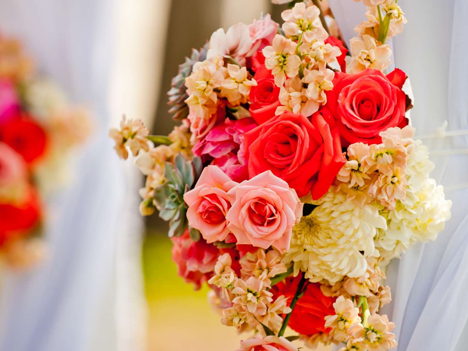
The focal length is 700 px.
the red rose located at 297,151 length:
8.0cm
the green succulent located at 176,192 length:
7.0cm
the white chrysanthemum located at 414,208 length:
9.4cm
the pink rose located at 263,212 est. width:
5.6cm
